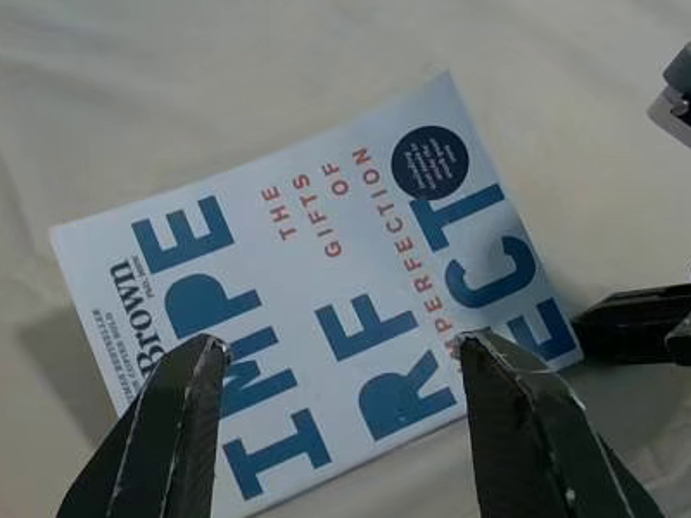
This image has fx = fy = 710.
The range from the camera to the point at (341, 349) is 314 mm.
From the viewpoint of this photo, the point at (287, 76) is 459 mm away.
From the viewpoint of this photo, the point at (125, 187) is 403 mm away.
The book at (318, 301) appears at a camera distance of 319 mm.
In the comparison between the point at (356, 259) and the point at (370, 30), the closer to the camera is the point at (356, 259).
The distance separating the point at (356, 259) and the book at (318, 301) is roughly 27 mm.
